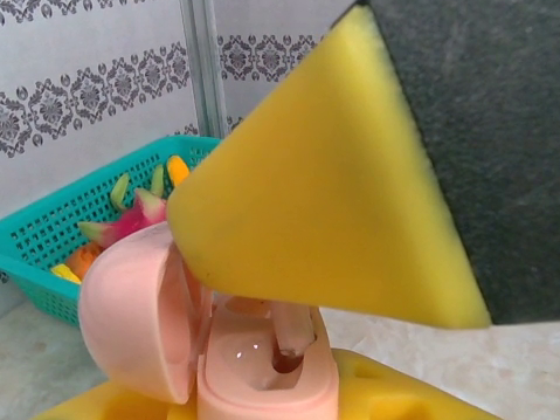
- Distance of the surface at (239, 392) from the lens? (in cm) Just the number.
= 6.1
- Using depth, how far is the surface at (168, 7) from the bud near (292, 336)? (in cm) Just the number.
= 70.6
- Depth of the bud near (292, 336) from the viewer? (in cm) Just the number.
= 7.1
- How far does the open case near (248, 386) lie from the point of view of this shot? (in cm) Just the number.
= 6.3
- Depth to the surface at (7, 8), please. (in cm) Just the number.
= 47.1
- How far away does the surface at (168, 7) sit from the point where this was shot? (in cm) Just the number.
= 67.7
- Figure out whether the surface at (126, 102) or the surface at (221, 95) is nearer the camera.
= surface at (126, 102)
